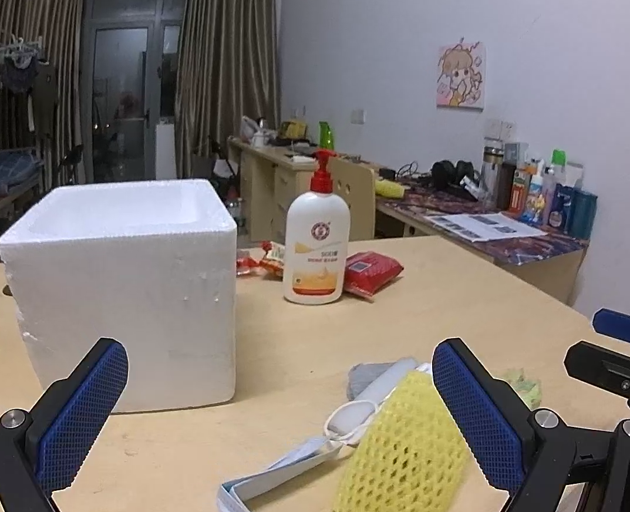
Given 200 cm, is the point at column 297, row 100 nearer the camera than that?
no
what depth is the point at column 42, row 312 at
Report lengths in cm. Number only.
19.8
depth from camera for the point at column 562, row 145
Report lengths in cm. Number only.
99.6
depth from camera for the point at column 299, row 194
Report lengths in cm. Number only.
180.7
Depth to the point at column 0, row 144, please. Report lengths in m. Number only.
2.489
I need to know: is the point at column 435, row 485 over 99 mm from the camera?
yes
